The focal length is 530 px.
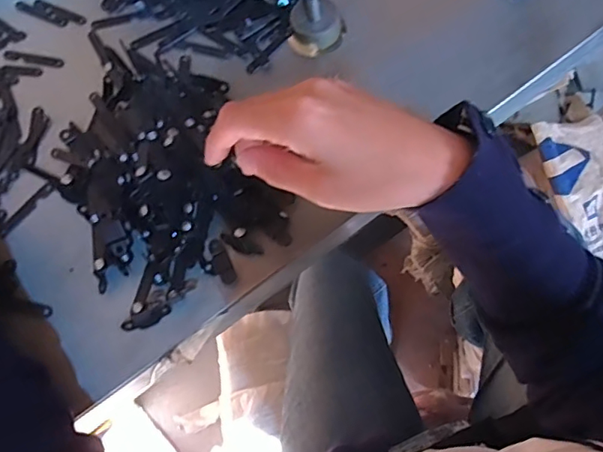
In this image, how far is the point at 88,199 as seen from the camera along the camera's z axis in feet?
1.332

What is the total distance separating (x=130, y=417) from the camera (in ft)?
3.642

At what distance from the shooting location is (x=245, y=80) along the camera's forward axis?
444 millimetres

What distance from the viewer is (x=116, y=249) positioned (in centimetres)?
37.3

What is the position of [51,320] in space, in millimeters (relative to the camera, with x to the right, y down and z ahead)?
(-173, 68, 386)

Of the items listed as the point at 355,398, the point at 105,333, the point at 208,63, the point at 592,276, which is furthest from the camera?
the point at 355,398

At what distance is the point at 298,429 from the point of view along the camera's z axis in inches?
23.20

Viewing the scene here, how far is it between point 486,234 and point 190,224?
207 mm

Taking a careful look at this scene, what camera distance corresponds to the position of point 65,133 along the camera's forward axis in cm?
42.3

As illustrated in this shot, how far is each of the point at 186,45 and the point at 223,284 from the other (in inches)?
8.44

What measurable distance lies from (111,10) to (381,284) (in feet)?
1.643

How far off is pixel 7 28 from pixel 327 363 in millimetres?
451

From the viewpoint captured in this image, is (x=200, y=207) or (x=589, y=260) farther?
(x=200, y=207)

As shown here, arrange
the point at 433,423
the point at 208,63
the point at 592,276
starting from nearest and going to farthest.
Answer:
the point at 592,276 < the point at 208,63 < the point at 433,423

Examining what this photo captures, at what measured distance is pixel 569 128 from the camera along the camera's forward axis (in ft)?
3.718

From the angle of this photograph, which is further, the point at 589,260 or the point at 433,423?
the point at 433,423

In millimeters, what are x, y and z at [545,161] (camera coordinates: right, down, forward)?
(511, -132, 1055)

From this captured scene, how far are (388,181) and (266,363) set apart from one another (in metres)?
0.811

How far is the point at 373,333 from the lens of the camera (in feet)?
2.165

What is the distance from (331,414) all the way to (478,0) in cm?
43.7

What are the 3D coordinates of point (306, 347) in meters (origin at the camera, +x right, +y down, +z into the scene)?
(0.009, 0.151, 0.643)

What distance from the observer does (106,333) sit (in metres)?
0.379

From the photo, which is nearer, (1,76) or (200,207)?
(200,207)
